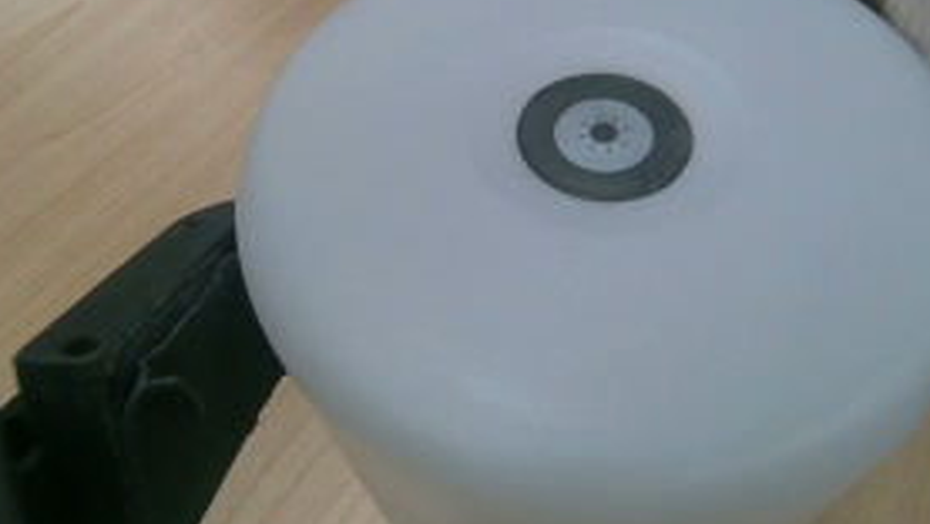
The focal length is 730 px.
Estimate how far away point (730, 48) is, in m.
0.076
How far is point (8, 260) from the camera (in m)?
0.213
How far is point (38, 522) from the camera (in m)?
0.061
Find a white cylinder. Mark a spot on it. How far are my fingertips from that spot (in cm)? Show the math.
Where the fingertips would meet: at (580, 230), depth ≈ 11.2 cm
White cylinder: at (616, 209), depth ≈ 6.4 cm
Forward = object depth − fingertip depth = 6.4 − 11.2 = -4.8 cm
Right of the fingertips ≈ -0.1 cm
Down from the fingertips ≈ -0.5 cm
Total distance = √(forward² + right² + down²) = √((-4.8)² + (-0.1)² + (-0.5)²) = 4.8 cm
